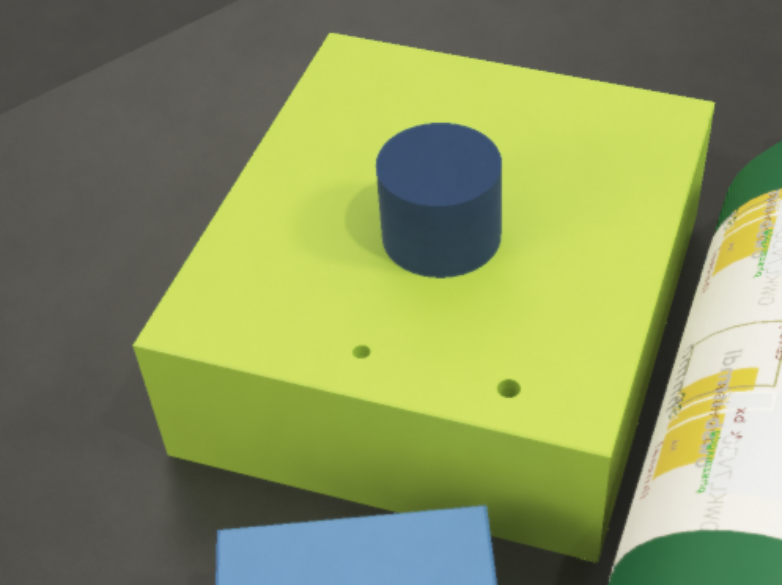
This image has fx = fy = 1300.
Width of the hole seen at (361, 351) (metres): 0.004
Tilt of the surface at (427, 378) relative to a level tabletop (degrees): 0
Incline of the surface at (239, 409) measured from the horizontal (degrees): 90
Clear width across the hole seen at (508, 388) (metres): 0.006
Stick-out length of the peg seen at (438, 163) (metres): 0.024
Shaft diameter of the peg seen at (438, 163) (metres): 0.031
